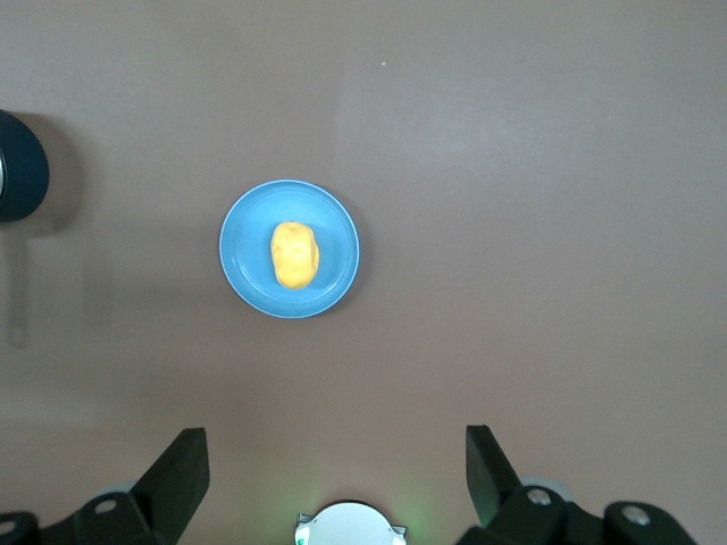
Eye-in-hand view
**If a slot were cut just big enough for the yellow potato to pass through lying flat, could the light-blue plate at (278,201) also pass through it?**
no

**Which would take more wrapping paper to cover completely, the yellow potato or the light-blue plate at (278,201)?**
the light-blue plate

